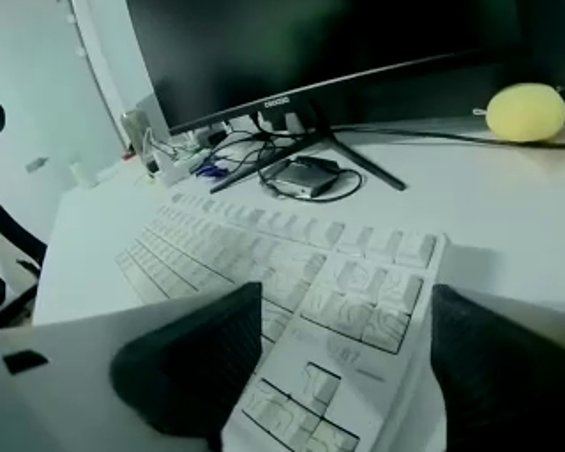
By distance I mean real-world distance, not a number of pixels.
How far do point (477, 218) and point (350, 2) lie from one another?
0.846ft

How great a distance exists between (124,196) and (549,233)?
35.00 inches

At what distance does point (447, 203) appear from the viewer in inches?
8.70

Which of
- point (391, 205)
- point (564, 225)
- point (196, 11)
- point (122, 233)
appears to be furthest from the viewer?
point (122, 233)

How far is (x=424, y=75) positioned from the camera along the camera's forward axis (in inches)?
8.64

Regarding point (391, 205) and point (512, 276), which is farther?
point (391, 205)

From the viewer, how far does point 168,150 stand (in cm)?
68.0

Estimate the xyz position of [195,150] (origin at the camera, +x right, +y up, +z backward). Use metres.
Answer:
(-0.239, 0.191, -0.699)

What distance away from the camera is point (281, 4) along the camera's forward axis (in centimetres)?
25.5

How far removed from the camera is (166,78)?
1.502ft

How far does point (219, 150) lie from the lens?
1.803 feet

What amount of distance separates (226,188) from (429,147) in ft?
1.091

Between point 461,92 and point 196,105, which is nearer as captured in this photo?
point 461,92

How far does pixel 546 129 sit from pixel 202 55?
0.489 meters

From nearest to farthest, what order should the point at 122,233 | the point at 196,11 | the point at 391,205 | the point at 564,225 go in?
the point at 564,225 → the point at 391,205 → the point at 196,11 → the point at 122,233

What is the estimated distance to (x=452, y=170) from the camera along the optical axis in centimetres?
24.8

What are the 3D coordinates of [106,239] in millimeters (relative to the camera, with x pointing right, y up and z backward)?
(-348, -39, -516)

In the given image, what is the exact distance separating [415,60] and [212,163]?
15.72 inches

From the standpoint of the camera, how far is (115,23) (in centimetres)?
112.9

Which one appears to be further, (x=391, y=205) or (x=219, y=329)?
(x=391, y=205)

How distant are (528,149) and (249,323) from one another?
12.52 inches

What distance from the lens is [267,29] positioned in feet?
0.941

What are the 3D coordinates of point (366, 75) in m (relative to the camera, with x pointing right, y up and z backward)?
(0.090, 0.168, -0.256)
